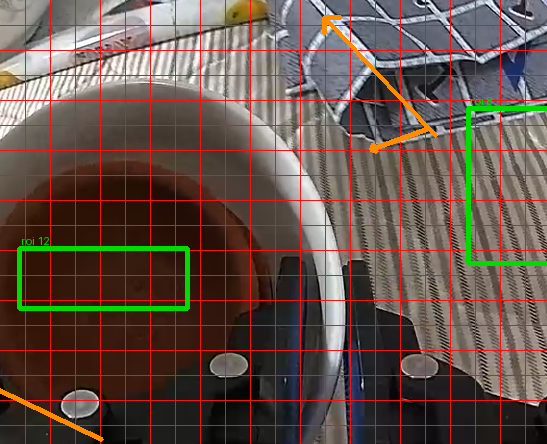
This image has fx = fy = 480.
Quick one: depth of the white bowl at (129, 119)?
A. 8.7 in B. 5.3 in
B

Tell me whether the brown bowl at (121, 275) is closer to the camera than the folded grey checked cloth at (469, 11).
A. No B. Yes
B

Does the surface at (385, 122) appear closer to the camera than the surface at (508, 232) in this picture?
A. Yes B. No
B

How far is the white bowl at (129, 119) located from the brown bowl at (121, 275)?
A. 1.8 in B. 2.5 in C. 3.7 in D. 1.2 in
A

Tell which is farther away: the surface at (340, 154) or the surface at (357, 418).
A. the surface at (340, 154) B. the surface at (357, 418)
A

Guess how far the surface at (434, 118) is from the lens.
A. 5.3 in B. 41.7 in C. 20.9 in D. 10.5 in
D

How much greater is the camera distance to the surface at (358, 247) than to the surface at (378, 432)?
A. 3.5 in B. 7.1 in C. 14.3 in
B

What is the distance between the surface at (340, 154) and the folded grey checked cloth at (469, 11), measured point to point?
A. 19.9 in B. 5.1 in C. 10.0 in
B

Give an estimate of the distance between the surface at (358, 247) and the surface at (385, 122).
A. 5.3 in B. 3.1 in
B

